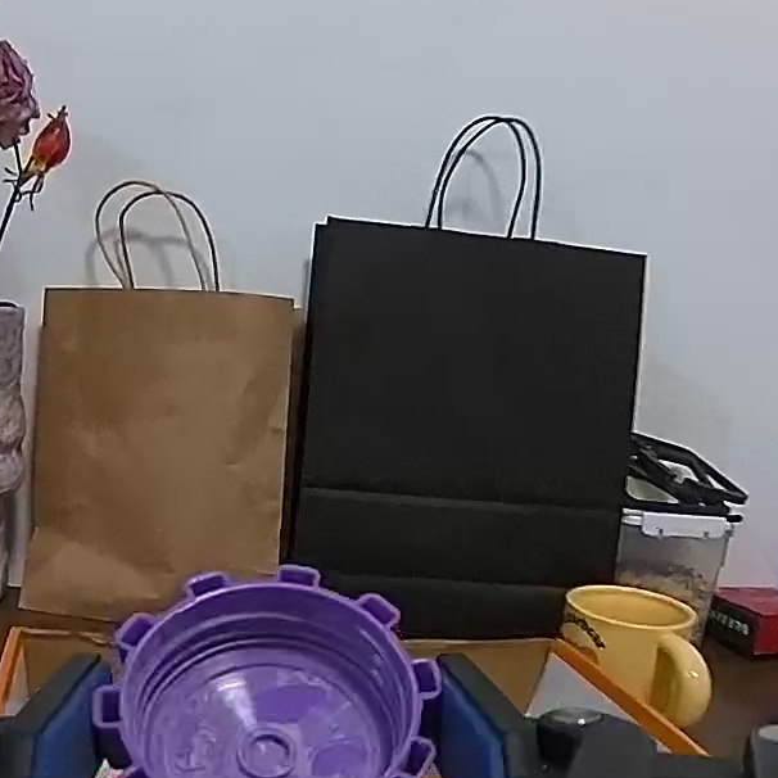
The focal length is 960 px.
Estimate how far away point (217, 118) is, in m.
0.771
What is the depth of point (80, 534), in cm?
75.5
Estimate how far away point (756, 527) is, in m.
0.836
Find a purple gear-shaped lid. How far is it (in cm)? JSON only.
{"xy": [266, 717], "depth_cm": 14.5}
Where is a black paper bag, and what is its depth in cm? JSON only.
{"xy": [466, 380], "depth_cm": 69.8}
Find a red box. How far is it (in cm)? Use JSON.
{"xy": [751, 618], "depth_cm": 74.7}
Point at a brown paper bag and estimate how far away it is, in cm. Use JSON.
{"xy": [159, 392], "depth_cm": 74.4}
